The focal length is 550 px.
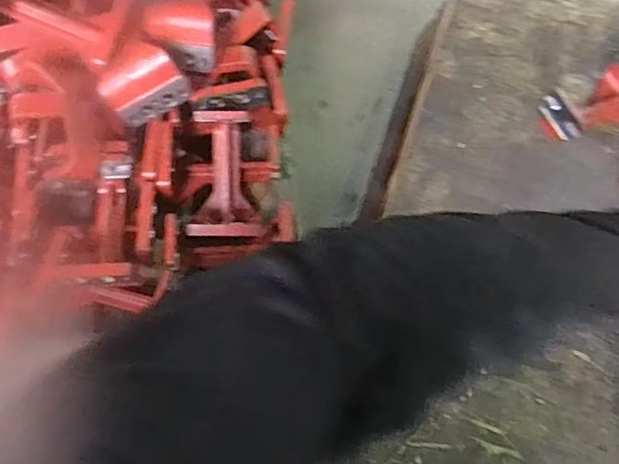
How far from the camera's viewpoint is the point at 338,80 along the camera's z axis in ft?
3.198

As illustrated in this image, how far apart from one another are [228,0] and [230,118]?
0.657 ft

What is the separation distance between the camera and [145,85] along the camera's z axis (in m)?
0.714

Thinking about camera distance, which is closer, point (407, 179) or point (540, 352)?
point (540, 352)

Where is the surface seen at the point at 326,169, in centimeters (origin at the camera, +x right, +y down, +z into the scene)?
(2.6, -10.8, 93.9)

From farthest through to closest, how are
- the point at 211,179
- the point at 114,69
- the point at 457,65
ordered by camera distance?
the point at 457,65
the point at 211,179
the point at 114,69

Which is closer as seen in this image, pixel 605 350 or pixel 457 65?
pixel 605 350

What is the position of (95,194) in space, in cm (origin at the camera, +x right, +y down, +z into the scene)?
(-29.3, -5.2, 72.2)

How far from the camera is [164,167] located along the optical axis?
0.748 meters

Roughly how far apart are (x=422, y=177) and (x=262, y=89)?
272 mm

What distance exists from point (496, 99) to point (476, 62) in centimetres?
7.1

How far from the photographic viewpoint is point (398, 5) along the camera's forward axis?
109.9cm

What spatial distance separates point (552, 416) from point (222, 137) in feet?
1.844

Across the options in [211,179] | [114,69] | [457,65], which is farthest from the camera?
[457,65]

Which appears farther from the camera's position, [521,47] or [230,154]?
[521,47]

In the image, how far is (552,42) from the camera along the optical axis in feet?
3.032

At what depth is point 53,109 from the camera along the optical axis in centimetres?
67.9

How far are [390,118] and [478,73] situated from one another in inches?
6.67

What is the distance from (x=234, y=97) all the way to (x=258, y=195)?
0.145 m

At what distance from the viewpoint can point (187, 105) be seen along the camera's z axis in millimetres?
740

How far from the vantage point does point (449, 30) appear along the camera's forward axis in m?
0.919

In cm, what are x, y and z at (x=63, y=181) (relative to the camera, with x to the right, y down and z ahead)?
(-32.4, -6.7, 69.3)

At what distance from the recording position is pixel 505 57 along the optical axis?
36.06 inches
